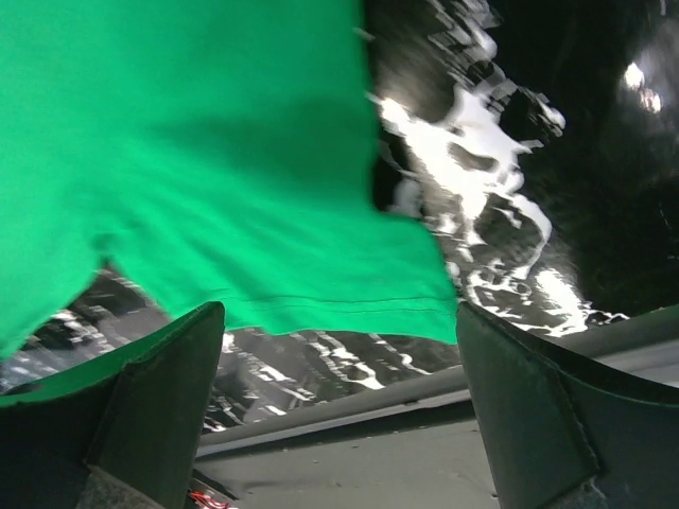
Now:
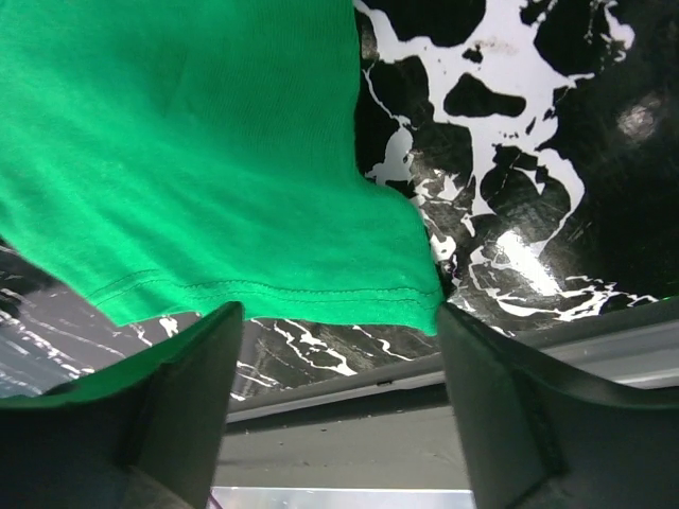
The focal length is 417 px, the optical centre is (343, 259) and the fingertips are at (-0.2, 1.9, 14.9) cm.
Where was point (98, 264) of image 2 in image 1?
[181, 284]
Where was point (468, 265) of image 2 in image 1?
[470, 287]
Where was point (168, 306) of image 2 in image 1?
[233, 322]
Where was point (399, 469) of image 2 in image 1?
[427, 490]
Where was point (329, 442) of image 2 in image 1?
[360, 460]
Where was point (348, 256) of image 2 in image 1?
[377, 269]
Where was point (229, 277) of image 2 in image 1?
[282, 292]
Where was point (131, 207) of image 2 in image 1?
[208, 236]
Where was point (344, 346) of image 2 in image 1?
[372, 359]
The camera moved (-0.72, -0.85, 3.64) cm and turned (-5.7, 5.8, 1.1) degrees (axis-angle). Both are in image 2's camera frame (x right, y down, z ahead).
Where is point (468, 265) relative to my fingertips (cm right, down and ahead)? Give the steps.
Match in image 1: (470, 287)
Lens distortion: small
With the camera's turn undone = (470, 287) rotated by (5.7, -5.8, -1.1) degrees = (425, 243)
Disparity in x = 425 - 468 = -43 px
Pixels from centre = 425 - 343 = 82 px
Depth = (focal length * move right - pixels from centre * move ahead) / disparity = (417 * (-0.72) - 82 * 3.64) / (-43) = (-300.24 - 298.48) / (-43) = -598.72 / (-43) = 13.9 cm
Right of the camera = (x - centre x) * depth / focal length = (468 - 343) * 13.9 / 417 = 4.2 cm
Down from the camera = (y - centre y) * depth / focal length = (265 - 259) * 13.9 / 417 = 0.2 cm
From the fingertips = (right, down, depth) - fingertips = (4.2, 0.2, 13.9) - (-0.2, 1.9, 14.9) = (4.4, -1.7, -1.0) cm
Would closing now pinch that exact spot? no
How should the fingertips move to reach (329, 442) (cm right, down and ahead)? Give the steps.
Match in image 1: (360, 460)
Lens distortion: small
With the camera's turn undone = (360, 460) rotated by (5.7, -5.8, -1.1) degrees = (321, 411)
Disparity in y = 411 - 442 = -31 px
Pixels from centre = 411 - 259 = 152 px
Depth = (focal length * move down - pixels from centre * move ahead) / disparity = (417 * (-0.85) - 152 * 3.64) / (-31) = (-354.45 - 553.28) / (-31) = -907.73 / (-31) = 29.3 cm
Right of the camera = (x - centre x) * depth / focal length = (329 - 343) * 29.3 / 417 = -1.0 cm
Down from the camera = (y - centre y) * depth / focal length = (442 - 259) * 29.3 / 417 = 12.9 cm
From the fingertips = (right, down, depth) - fingertips = (-1.0, 12.9, 29.3) - (-0.2, 1.9, 14.9) = (-0.8, 11.0, 14.4) cm
Would closing now pinch that exact spot? no
